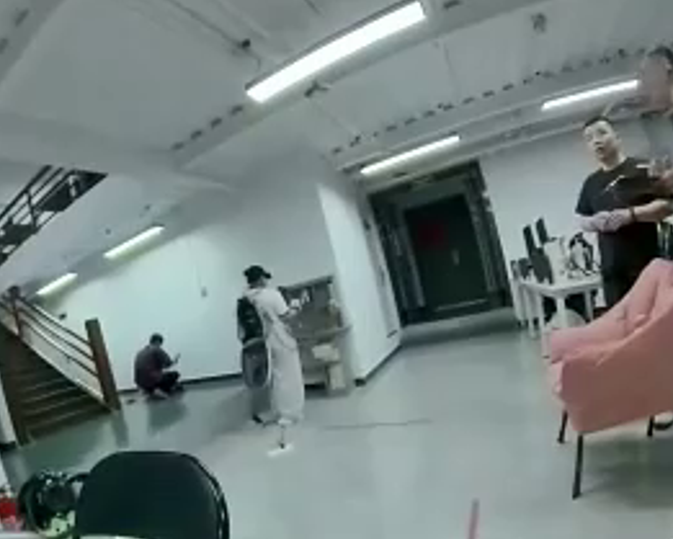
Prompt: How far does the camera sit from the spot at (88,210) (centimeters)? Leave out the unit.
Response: 426.2

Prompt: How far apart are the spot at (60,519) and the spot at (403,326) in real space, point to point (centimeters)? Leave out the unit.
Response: 532.0

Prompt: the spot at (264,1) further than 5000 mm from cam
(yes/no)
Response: no

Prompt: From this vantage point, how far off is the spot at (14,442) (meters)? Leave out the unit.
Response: 2.776

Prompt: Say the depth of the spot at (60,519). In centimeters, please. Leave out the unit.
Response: 149.5

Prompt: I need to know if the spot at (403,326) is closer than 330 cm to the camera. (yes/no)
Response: no

